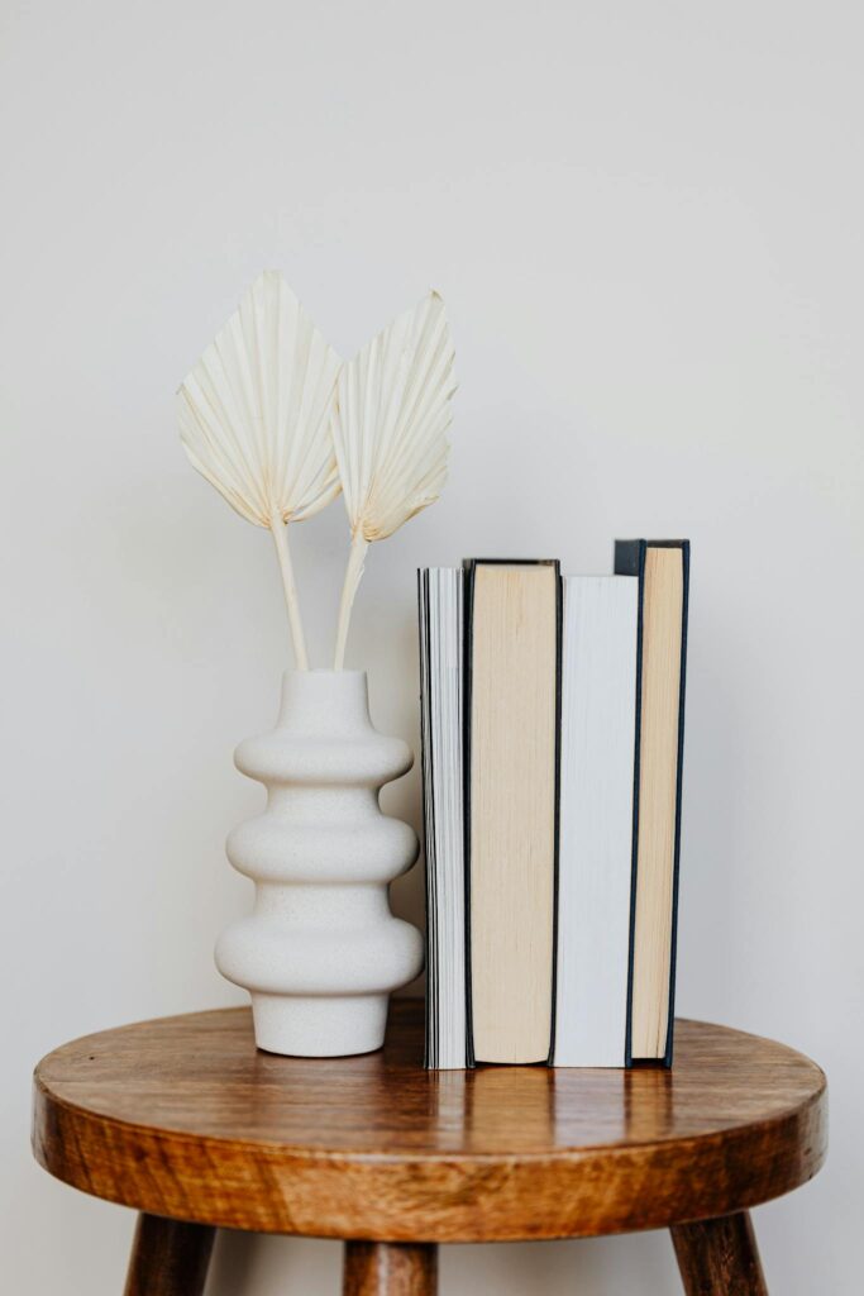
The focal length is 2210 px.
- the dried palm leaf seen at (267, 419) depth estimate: 108.6 centimeters
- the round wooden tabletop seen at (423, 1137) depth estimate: 91.7 centimeters
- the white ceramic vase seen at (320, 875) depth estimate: 105.7 centimeters
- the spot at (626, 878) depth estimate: 105.9 centimeters
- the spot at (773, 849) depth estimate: 124.1 centimeters
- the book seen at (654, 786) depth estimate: 107.1 centimeters
